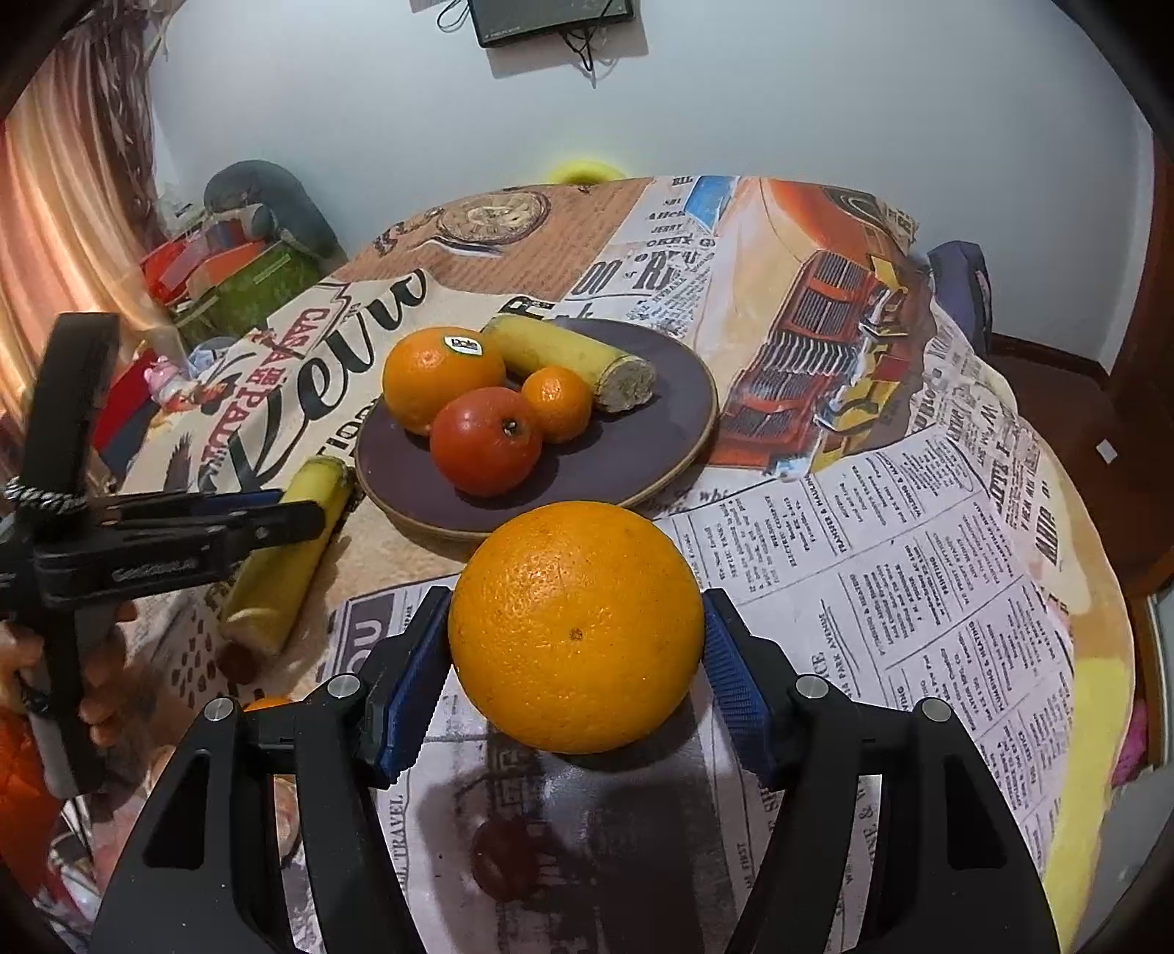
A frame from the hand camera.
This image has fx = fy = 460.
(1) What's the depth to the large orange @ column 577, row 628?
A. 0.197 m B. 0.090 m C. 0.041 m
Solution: B
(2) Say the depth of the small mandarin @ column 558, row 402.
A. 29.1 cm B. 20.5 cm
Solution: B
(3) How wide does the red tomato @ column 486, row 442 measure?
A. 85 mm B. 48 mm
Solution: B
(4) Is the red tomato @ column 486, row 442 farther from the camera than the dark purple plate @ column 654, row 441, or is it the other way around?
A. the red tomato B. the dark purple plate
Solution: B
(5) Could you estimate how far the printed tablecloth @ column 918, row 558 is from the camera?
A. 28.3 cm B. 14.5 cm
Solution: B
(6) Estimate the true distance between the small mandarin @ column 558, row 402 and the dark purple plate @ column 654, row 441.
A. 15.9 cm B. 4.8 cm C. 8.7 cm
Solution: B
